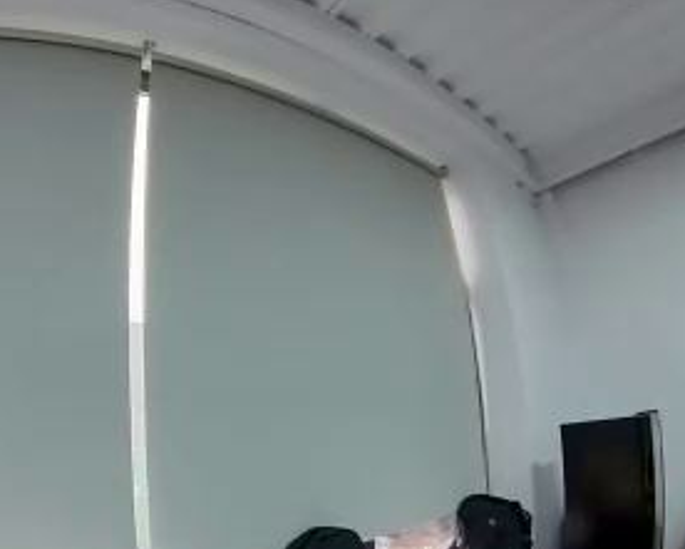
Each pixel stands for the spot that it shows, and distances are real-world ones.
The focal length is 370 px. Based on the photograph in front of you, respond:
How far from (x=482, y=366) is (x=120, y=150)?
75.42 inches

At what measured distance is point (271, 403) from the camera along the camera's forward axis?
109.3 cm

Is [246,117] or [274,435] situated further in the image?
[246,117]

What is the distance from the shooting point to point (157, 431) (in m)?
0.831

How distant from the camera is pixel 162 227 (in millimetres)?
1077

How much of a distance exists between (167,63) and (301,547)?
180.8 cm

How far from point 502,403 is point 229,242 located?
1.560 meters

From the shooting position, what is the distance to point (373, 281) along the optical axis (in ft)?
5.330

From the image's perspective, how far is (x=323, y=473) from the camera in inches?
44.46

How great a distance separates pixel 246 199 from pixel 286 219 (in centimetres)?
16.7

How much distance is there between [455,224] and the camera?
2.338m

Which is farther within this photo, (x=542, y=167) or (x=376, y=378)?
(x=542, y=167)

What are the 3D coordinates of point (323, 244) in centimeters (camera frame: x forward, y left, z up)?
(150.4, 6.9, 11.5)

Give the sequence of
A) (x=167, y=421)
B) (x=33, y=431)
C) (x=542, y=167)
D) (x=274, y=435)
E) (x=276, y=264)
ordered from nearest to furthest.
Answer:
1. (x=33, y=431)
2. (x=167, y=421)
3. (x=274, y=435)
4. (x=276, y=264)
5. (x=542, y=167)

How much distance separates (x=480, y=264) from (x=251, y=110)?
1.405 m

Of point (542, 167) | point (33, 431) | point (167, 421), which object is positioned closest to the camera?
point (33, 431)

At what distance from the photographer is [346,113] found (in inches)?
76.22

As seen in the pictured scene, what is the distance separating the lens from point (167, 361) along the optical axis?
92.5 cm

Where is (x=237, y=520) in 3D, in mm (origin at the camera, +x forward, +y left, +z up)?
(875, 272, -686)

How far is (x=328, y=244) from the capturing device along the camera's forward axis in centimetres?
152.6

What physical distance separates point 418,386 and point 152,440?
1141mm

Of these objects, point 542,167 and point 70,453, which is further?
point 542,167

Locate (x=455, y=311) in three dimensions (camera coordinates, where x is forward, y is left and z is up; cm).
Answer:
(201.4, -58.6, -17.5)
